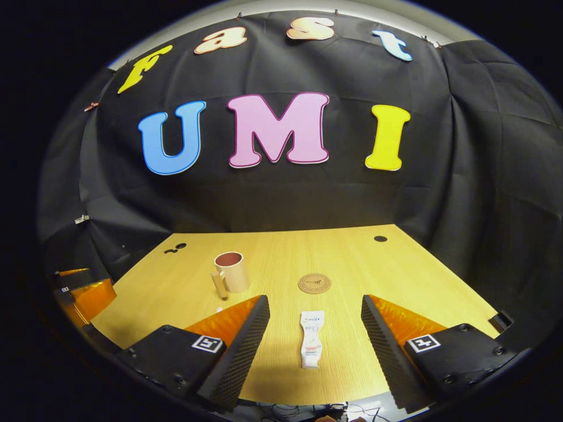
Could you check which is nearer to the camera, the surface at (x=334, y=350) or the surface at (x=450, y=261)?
The surface at (x=334, y=350).
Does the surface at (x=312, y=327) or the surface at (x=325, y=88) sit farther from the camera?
The surface at (x=325, y=88).
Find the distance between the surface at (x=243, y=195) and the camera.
730 mm.
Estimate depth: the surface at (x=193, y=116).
564 mm.
